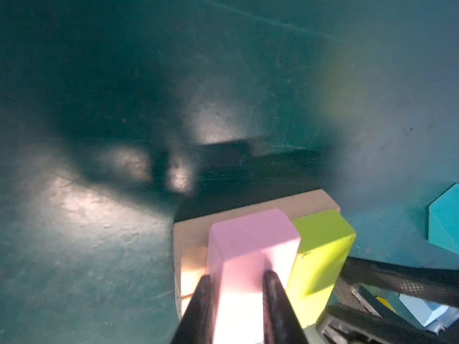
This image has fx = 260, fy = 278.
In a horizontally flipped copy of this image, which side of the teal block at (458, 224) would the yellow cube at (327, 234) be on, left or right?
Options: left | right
right
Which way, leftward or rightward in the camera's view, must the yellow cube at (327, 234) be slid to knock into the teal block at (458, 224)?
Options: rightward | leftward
rightward
